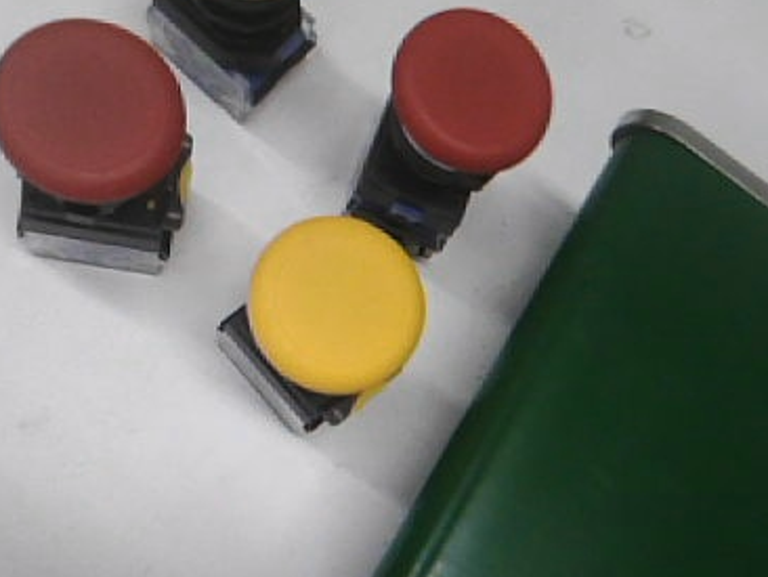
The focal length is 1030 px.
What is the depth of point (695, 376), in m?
0.246
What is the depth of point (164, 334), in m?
0.283
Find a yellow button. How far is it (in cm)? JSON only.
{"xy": [334, 296], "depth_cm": 22.0}
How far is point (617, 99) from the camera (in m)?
0.327
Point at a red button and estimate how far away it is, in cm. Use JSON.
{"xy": [87, 114], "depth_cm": 21.2}
